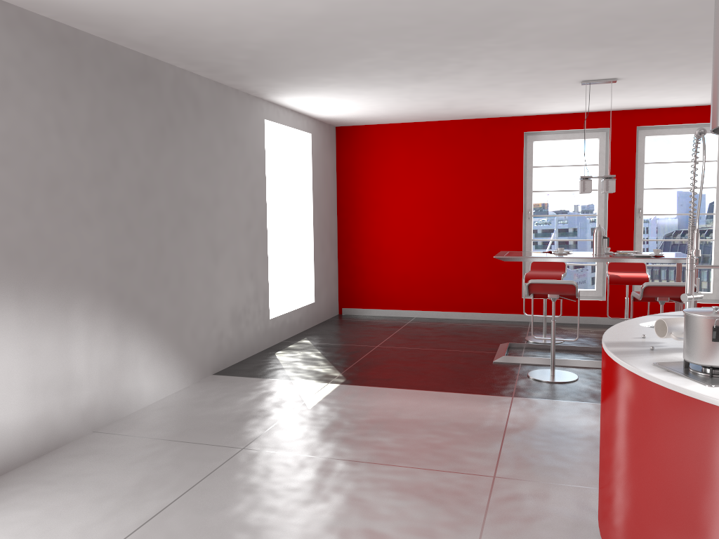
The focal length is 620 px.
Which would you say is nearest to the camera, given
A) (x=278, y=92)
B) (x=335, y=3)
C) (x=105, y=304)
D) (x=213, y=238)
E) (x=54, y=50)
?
(x=335, y=3)

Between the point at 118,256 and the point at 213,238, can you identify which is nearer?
the point at 118,256

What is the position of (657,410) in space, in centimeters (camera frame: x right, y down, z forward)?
(96, 45, 200)

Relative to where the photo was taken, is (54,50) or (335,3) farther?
(54,50)

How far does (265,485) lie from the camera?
3270 mm

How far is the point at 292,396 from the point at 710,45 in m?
4.06

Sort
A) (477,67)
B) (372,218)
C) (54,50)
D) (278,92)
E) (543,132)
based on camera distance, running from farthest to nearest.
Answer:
(372,218), (543,132), (278,92), (477,67), (54,50)

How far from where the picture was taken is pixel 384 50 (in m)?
4.57

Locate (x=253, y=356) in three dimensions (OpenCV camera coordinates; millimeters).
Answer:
(-1055, 873, 6218)

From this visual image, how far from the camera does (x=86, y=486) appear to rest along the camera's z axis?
10.8 ft

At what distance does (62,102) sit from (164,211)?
1.20 meters

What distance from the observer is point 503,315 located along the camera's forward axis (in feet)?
26.5

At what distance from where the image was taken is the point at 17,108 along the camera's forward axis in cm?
351

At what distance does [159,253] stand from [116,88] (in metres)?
1.24

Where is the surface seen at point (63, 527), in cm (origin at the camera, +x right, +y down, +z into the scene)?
(-136, 118, 286)

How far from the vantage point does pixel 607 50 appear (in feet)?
15.2

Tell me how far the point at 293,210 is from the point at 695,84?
4.58 meters

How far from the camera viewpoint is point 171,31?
4010 millimetres

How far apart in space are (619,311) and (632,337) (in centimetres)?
544

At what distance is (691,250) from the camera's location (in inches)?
118

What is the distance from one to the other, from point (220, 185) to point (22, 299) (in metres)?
2.37

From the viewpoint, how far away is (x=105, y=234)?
420cm

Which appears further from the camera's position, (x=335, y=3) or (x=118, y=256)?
(x=118, y=256)
